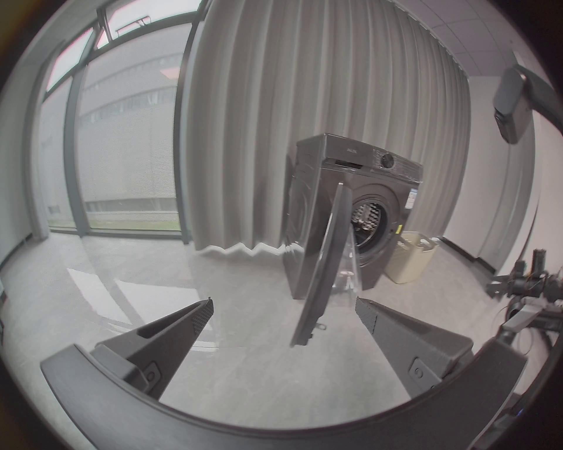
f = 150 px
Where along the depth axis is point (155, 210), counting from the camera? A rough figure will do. 115 centimeters
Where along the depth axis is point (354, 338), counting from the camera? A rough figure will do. 60 centimeters
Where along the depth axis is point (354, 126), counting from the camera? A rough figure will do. 94 centimeters
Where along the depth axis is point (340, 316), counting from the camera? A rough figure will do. 73 centimeters
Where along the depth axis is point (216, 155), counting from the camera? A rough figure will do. 86 centimeters
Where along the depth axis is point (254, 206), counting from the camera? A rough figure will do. 105 centimeters
